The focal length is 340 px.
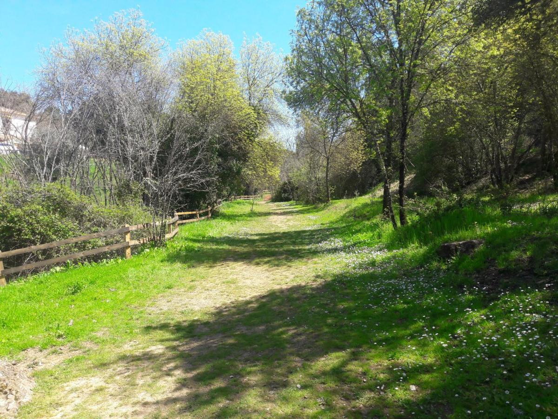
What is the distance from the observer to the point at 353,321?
565 cm

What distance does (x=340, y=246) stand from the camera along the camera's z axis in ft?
39.4

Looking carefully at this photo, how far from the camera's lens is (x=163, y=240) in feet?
42.0

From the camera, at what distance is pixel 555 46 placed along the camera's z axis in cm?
952

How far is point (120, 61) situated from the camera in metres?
18.4

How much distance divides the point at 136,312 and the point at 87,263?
406 centimetres

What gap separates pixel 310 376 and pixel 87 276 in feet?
22.6

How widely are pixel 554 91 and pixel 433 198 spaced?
5580 millimetres

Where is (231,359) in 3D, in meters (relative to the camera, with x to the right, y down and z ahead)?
(-0.66, 2.09, 4.73)

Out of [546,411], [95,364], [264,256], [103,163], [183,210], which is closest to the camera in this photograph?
[546,411]

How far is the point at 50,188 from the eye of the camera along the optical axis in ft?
33.4

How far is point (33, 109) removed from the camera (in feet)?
40.6

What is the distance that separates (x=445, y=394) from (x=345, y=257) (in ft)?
22.5

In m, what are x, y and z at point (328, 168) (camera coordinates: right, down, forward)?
(4.51, -3.75, 30.92)

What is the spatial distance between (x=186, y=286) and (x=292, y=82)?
32.5 feet

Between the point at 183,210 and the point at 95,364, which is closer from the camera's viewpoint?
the point at 95,364

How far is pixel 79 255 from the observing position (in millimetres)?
9594

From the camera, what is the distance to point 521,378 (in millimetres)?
3365

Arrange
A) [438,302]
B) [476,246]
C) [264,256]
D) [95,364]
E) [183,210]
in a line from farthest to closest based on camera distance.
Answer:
[183,210] > [264,256] > [476,246] > [438,302] > [95,364]

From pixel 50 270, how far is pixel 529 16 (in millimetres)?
13485

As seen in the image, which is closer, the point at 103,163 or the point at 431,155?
the point at 103,163

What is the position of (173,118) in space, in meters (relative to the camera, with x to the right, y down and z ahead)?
(-5.34, -4.56, 17.14)

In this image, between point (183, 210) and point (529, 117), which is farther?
point (183, 210)
